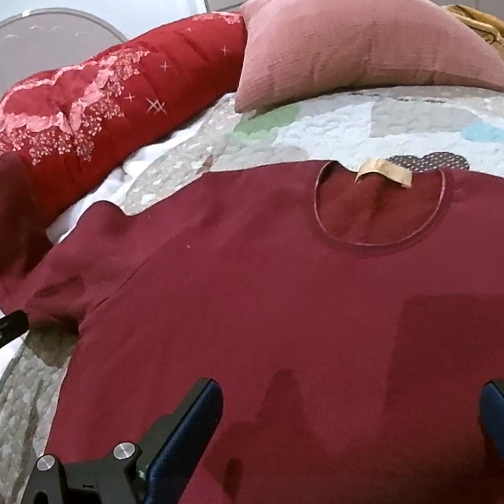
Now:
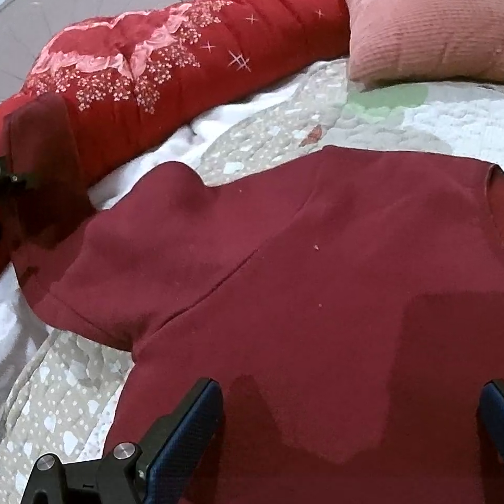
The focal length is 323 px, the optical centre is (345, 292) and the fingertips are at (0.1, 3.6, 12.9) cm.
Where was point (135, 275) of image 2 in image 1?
[78, 282]
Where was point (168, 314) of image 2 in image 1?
[97, 302]
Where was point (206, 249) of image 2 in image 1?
[122, 257]
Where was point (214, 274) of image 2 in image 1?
[126, 272]
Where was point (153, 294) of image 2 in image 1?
[89, 292]
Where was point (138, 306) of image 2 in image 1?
[80, 301]
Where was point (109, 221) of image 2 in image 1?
[60, 250]
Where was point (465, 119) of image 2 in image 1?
[328, 127]
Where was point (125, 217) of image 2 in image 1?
[71, 246]
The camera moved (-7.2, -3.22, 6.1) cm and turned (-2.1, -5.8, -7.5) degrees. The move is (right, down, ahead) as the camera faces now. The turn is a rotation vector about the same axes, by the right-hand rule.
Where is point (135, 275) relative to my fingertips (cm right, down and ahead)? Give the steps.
Match in image 1: (78, 282)
Lens distortion: too large to triangulate
Depth by eye ≈ 14.9 cm
Right of the camera ≈ -11.4 cm
Down from the camera ≈ -0.9 cm
From the fingertips = (right, down, depth) − fingertips = (-11.4, -0.9, 14.9) − (0.1, 3.6, 12.9) = (-11.5, -4.5, 2.0) cm
Between the fingers? no
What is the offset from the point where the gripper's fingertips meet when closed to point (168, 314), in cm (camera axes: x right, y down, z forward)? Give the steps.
Match in image 1: (97, 302)
Lens distortion: too large to triangulate
Depth by eye ≈ 13.6 cm
Right of the camera ≈ -8.4 cm
Down from the camera ≈ 1.0 cm
From the fingertips = (right, down, depth) − fingertips = (-8.4, 1.0, 13.6) − (0.1, 3.6, 12.9) = (-8.5, -2.6, 0.7) cm
Between the fingers? no
